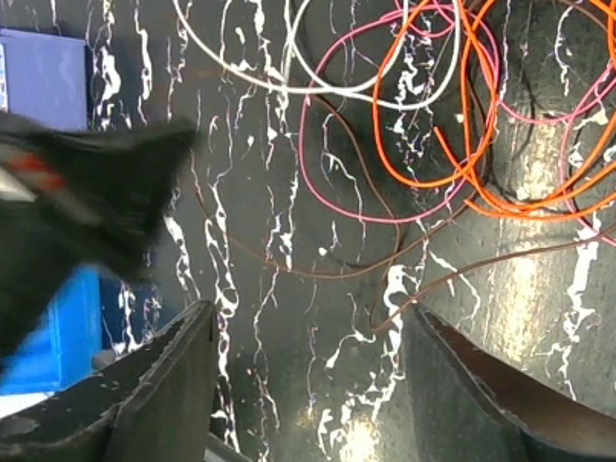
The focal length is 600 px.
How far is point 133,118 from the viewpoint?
0.491 m

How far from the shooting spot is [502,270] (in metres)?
0.300

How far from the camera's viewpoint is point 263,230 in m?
0.413

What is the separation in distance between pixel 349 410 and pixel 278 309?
8.3 cm

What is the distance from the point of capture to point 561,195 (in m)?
0.272

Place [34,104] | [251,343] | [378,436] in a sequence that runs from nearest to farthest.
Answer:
[378,436] < [251,343] < [34,104]

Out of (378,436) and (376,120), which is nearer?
(376,120)

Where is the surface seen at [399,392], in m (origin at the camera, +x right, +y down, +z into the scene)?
(0.056, 0.098, 0.361)

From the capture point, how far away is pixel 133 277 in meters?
0.292

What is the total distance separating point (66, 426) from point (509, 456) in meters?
0.054

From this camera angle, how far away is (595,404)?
0.281 metres

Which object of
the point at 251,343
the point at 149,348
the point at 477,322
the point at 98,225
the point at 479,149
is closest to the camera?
the point at 149,348

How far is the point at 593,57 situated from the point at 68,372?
51.3 cm

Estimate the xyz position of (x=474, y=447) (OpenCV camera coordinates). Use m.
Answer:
(0.023, 0.030, 0.082)

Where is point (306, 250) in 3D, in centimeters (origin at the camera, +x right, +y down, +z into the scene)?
(-0.1, 1.2, 38.9)

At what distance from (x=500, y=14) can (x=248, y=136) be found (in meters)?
0.186

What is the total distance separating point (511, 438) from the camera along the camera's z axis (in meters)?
0.068

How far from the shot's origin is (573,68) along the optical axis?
258 millimetres

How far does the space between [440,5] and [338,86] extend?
7.6 cm

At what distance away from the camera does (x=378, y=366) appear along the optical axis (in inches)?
14.50

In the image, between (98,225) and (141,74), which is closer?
(98,225)

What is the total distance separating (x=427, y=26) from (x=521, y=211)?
10.4cm

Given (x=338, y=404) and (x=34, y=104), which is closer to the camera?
(x=338, y=404)
